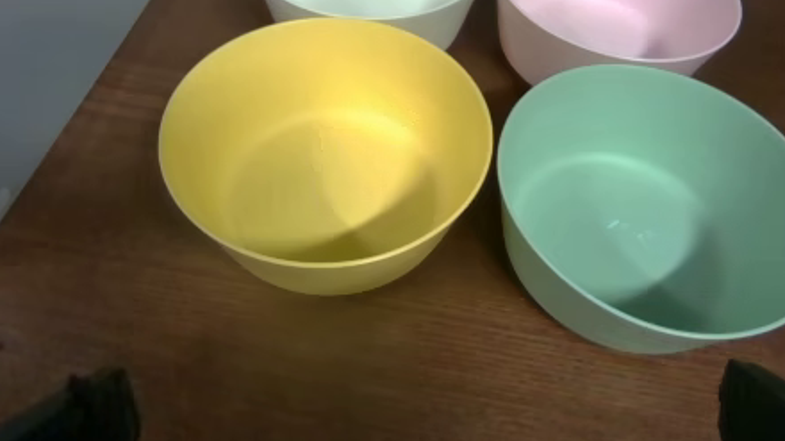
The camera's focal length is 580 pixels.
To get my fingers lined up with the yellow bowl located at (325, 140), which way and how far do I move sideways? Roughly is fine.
left: 41 millimeters
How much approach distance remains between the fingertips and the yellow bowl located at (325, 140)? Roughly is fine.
176 millimeters
